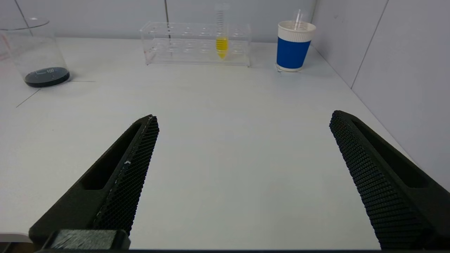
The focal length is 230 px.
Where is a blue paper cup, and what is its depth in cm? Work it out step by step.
Pixel: (294, 39)
Edge pixels: (292, 71), (296, 29)
Apparent span = sqrt((296 - 292)^2 + (71 - 29)^2) = 42 px
Real span ≈ 8.8 cm
Distance = focal length * real span / apparent span = 230 * 8.8 / 42 = 48.2 cm
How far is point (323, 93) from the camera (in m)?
0.434
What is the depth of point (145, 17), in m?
0.631
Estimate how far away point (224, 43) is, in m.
0.497
